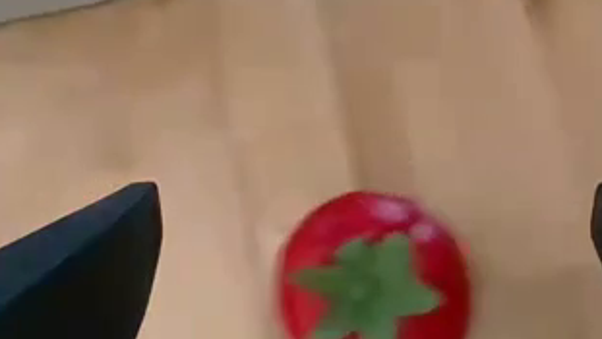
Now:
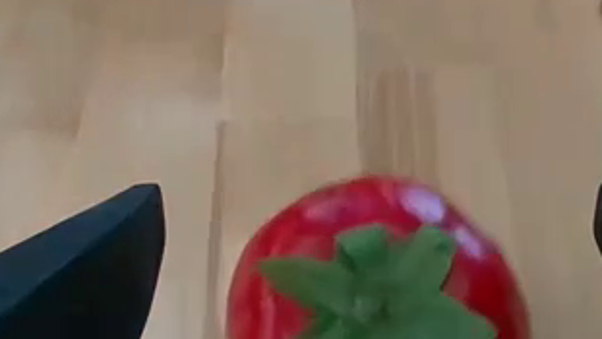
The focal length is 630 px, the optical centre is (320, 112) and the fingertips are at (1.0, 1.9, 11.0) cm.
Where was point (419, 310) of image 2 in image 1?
[395, 290]
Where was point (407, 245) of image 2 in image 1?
[383, 248]
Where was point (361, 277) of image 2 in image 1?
[356, 273]
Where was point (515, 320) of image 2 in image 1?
[463, 284]
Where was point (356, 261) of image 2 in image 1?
[352, 263]
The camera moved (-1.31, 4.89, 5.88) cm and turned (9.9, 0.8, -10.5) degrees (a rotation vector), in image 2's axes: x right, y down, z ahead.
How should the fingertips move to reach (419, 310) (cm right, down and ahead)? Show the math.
Match in image 1: (395, 290)
Lens distortion: small
Corrected for the turn = (395, 290) rotated by (-9.9, -0.8, 10.5) degrees = (345, 425)
Shift in y = 425 - 310 = 115 px
Pixels from centre = 425 - 112 = 313 px
Depth = (focal length · move down - pixels from centre · move ahead) / shift = (630 · 4.89 - 313 · 5.88) / 115 = (3080.7 - 1840.44) / 115 = 1240.26 / 115 = 10.8 cm
Right of the camera = (x - centre x) · depth / focal length = (419 - 320) · 10.8 / 630 = 1.7 cm
Down from the camera = (y - centre y) · depth / focal length = (310 - 112) · 10.8 / 630 = 3.4 cm
Offset = (right, down, depth) - fingertips = (1.7, 3.4, 10.8) - (1.0, 1.9, 11.0) = (0.7, 1.5, -0.2) cm
Is that point where the fingertips would close? maybe
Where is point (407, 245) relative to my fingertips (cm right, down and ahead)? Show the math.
Match in image 1: (383, 248)
Lens distortion: small
Corrected for the turn = (383, 248) rotated by (-9.9, -0.8, 10.5) degrees = (340, 376)
Shift in y = 376 - 245 = 131 px
Pixels from centre = 376 - 112 = 264 px
Depth = (focal length · move down - pixels from centre · move ahead) / shift = (630 · 4.89 - 264 · 5.88) / 131 = (3080.7 - 1552.32) / 131 = 1528.38 / 131 = 11.7 cm
Right of the camera = (x - centre x) · depth / focal length = (407 - 320) · 11.7 / 630 = 1.6 cm
Down from the camera = (y - centre y) · depth / focal length = (245 - 112) · 11.7 / 630 = 2.5 cm
Offset = (right, down, depth) - fingertips = (1.6, 2.5, 11.7) - (1.0, 1.9, 11.0) = (0.6, 0.6, 0.7) cm
Is that point where the fingertips would close? maybe
